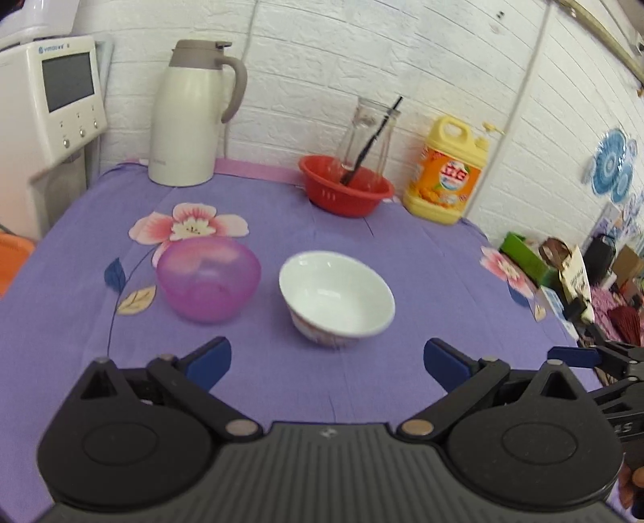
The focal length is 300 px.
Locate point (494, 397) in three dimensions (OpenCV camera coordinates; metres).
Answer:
(0.051, 0.041, 0.077)

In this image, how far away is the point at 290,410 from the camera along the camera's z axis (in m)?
0.223

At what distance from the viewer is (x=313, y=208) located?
528 millimetres

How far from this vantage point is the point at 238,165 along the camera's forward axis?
57.8 centimetres

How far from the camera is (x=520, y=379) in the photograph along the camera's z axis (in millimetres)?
78

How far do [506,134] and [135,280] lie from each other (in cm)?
87.1

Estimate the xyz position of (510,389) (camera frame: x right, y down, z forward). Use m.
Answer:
(0.058, 0.039, 0.079)

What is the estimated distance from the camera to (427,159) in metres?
0.588

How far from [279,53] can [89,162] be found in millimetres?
479

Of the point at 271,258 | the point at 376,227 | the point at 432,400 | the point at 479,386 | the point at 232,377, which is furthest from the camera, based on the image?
the point at 376,227

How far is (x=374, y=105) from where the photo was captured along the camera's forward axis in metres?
0.437

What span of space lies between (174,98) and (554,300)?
99.4 cm

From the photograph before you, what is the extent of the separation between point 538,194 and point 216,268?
993 millimetres

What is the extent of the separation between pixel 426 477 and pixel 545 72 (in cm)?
97.1

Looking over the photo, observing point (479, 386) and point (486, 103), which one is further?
point (486, 103)

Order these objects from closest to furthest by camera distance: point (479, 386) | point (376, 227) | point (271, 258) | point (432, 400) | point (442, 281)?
1. point (479, 386)
2. point (432, 400)
3. point (271, 258)
4. point (442, 281)
5. point (376, 227)

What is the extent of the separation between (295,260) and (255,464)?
25.8 cm

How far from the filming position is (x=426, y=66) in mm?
533

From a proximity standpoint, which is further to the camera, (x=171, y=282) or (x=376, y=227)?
(x=376, y=227)

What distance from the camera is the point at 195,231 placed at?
14.72 inches

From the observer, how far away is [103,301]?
0.774 ft

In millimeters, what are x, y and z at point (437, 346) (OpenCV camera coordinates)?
(47, 35, 125)

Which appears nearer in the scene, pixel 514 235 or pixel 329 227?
pixel 329 227
